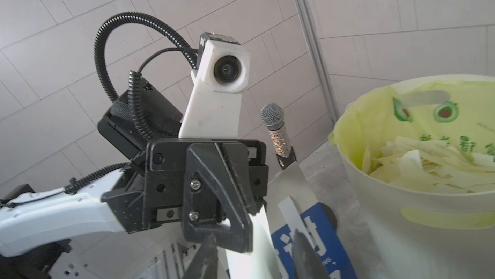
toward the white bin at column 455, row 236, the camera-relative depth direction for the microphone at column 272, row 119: closer
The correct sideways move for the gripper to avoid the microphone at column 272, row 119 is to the left.
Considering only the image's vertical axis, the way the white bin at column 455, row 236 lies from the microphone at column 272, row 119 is down.
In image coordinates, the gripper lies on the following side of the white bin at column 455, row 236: left.
